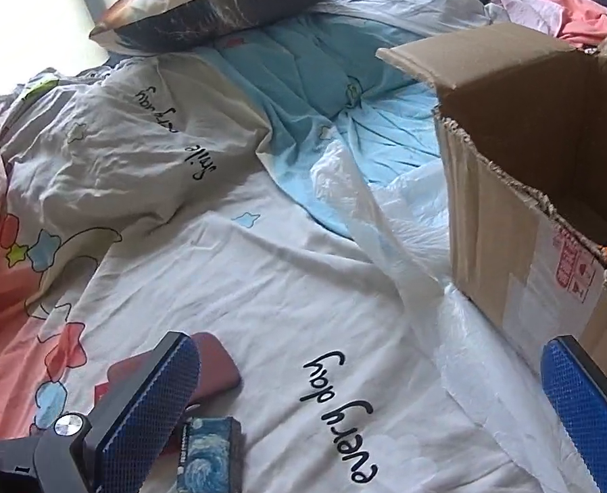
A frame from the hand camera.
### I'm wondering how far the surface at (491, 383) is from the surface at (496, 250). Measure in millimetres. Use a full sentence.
The segment joining the surface at (496, 250) and the surface at (491, 383) has a length of 104 millimetres.

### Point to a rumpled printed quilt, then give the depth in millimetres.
(264, 269), 410 millimetres

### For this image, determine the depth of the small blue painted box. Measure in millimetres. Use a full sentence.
From the viewpoint of this photo, the small blue painted box is 269 millimetres away.

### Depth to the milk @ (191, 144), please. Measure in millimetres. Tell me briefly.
I can't tell, because I don't see any milk.

